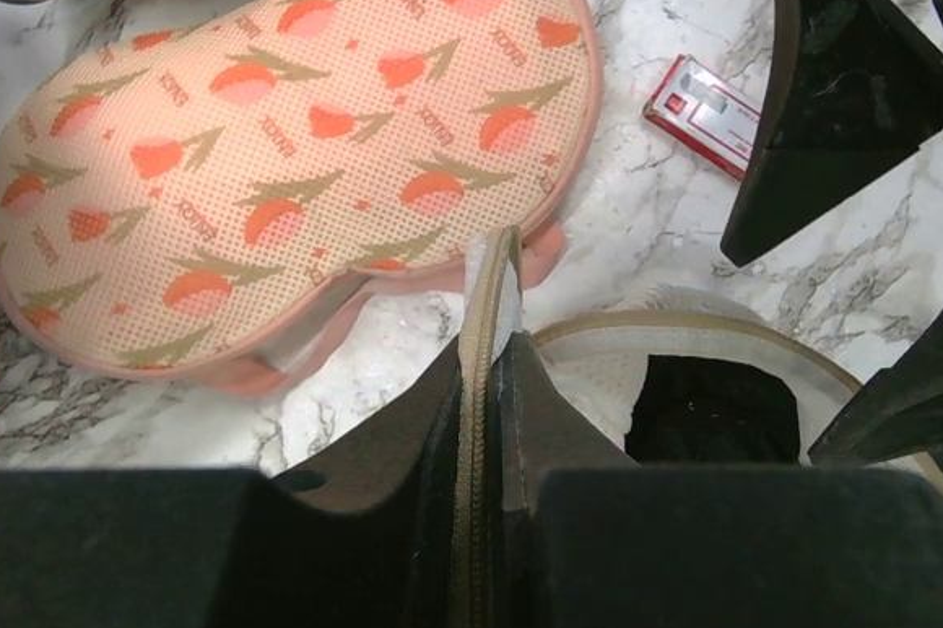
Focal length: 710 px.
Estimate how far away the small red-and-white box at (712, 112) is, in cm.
38.0
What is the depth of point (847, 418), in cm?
18.3
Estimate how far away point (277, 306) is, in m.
0.323
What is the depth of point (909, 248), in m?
0.383
